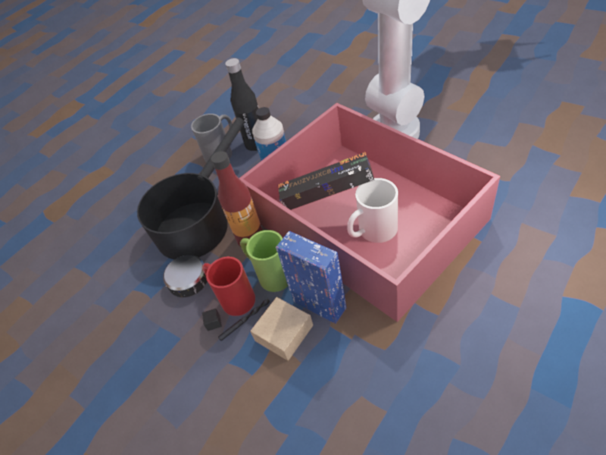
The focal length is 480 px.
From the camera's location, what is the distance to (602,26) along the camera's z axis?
4.297ft

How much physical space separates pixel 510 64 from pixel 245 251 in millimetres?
882

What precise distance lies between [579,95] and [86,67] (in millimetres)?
1491

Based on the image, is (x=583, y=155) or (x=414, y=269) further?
(x=583, y=155)

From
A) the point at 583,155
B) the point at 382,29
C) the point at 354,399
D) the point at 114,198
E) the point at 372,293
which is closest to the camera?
the point at 354,399

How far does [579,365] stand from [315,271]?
1.441 ft

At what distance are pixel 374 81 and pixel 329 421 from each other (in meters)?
0.714

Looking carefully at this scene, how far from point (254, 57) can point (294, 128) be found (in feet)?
1.302

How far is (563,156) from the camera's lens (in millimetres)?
1031

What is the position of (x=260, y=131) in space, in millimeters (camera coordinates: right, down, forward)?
(-94, -211, 1051)

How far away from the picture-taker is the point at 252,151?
47.34 inches

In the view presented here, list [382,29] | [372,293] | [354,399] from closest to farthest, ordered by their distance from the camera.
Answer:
1. [354,399]
2. [372,293]
3. [382,29]

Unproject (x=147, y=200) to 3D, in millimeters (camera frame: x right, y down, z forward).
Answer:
(-335, -58, 1027)

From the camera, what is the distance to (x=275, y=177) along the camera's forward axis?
3.402 ft

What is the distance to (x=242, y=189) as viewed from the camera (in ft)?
2.942

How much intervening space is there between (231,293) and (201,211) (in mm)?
309

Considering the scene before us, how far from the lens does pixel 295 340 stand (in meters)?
0.824

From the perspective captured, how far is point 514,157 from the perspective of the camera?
3.450 ft

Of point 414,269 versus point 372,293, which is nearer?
point 414,269

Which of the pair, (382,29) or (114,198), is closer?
(382,29)

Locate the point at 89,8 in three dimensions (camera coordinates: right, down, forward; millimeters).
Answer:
(-862, -883, 1927)

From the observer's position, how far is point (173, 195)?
3.534 ft

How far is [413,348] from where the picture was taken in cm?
80.8
